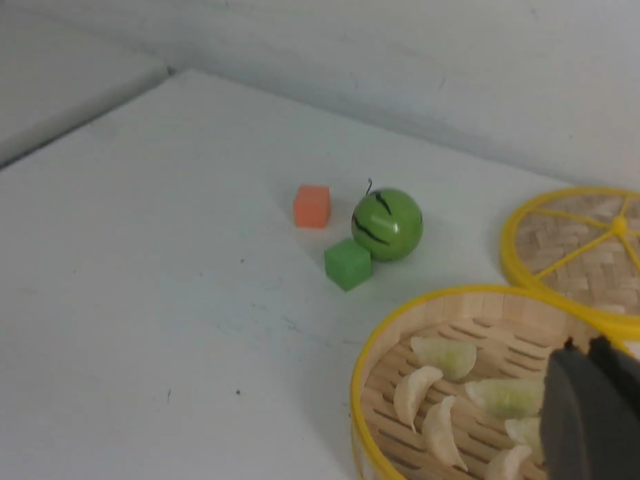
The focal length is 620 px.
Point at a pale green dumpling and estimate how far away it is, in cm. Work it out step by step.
Position in the image: (507, 398)
Opposite edges: (504, 379), (504, 418)
Size in the image = 418 − 379 = 39 px
Physical size ≈ 3.0 cm
Depth = focal length × physical size ÷ size in the image = 620 × 3.0 ÷ 39 = 47.7 cm
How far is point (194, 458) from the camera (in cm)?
51.4
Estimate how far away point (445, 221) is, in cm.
73.3
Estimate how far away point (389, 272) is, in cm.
67.2
